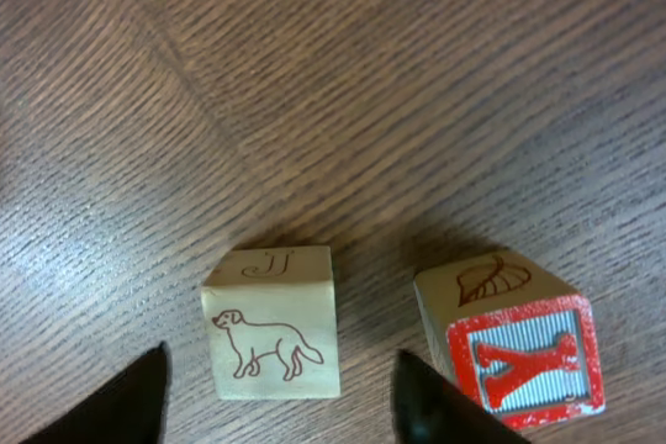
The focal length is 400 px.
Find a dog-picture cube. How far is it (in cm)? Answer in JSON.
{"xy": [267, 291], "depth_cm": 8.8}
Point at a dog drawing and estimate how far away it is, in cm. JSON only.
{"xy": [258, 339], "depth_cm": 9.0}
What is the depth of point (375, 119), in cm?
10.6
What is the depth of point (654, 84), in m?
0.098
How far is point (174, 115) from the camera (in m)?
0.111
